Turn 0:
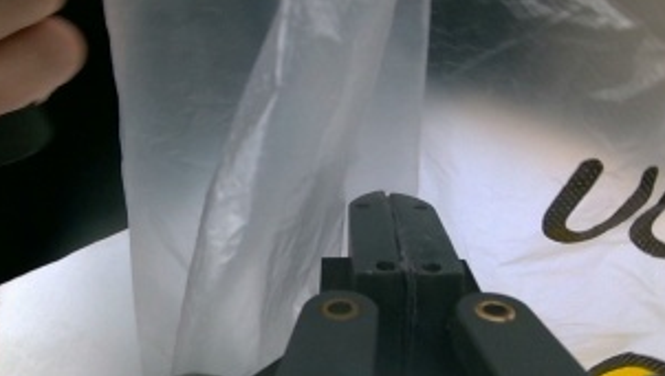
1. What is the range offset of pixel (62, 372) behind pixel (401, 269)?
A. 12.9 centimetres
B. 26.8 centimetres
B. 26.8 centimetres
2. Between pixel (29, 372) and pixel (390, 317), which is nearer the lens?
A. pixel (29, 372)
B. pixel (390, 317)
B. pixel (390, 317)
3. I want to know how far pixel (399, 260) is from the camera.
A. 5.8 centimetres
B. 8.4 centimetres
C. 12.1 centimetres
B. 8.4 centimetres
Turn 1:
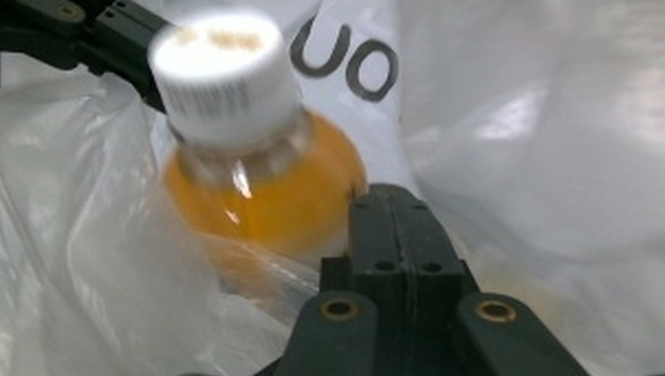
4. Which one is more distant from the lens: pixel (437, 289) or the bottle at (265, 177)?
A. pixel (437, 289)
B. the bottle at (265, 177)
B. the bottle at (265, 177)
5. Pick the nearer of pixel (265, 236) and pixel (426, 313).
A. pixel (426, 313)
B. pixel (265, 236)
A. pixel (426, 313)
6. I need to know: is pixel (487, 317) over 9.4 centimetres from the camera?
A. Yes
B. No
B. No
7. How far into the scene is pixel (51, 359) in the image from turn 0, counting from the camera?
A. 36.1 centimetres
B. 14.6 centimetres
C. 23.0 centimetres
A. 36.1 centimetres
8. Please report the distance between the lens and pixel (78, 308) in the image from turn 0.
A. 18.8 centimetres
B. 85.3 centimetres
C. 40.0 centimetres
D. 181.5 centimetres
C. 40.0 centimetres
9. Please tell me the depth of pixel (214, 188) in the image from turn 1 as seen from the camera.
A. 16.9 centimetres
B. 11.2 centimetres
B. 11.2 centimetres
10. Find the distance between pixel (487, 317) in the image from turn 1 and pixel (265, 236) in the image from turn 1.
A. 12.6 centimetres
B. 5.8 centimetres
B. 5.8 centimetres
